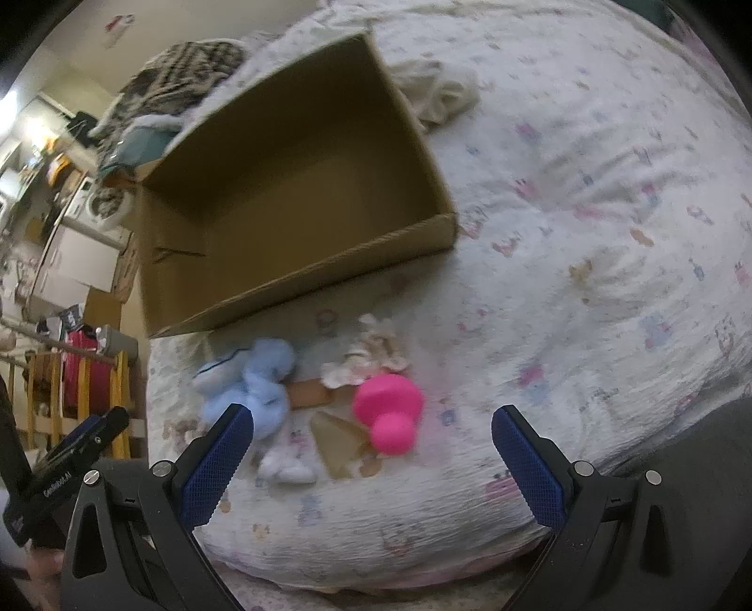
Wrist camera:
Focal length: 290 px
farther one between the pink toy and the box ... the box
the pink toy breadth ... 1.7 inches
